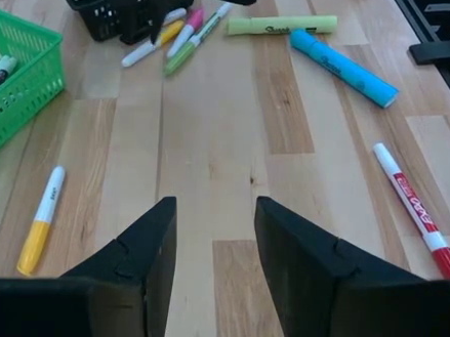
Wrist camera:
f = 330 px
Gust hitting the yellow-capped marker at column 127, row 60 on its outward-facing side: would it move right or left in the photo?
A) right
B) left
A
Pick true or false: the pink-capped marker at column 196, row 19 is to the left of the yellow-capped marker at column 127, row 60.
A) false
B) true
A
